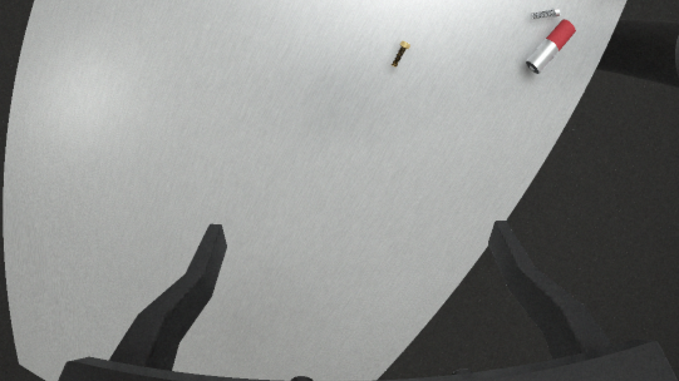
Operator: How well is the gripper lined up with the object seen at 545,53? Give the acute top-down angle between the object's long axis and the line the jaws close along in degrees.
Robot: approximately 49 deg
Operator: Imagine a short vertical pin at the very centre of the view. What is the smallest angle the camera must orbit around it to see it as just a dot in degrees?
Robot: approximately 22 deg
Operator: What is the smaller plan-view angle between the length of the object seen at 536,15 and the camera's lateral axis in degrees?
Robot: approximately 17 deg
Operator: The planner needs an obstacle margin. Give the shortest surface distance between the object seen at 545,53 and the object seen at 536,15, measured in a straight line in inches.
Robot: approximately 0.2 inches
